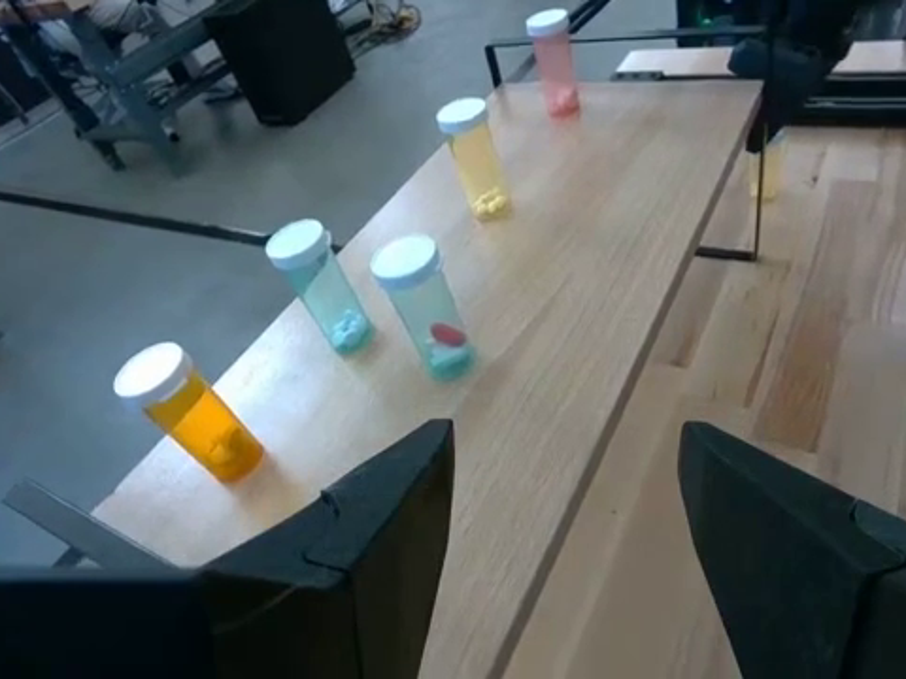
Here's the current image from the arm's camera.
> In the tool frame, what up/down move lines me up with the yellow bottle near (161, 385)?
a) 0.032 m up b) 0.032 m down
b
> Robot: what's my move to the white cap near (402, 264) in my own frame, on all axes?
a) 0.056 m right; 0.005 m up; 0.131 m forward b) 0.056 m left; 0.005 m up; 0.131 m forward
b
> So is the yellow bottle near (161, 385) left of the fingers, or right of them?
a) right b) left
b
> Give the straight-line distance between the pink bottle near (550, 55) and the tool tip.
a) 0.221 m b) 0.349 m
b
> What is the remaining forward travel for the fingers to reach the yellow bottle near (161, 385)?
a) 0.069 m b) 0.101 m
b
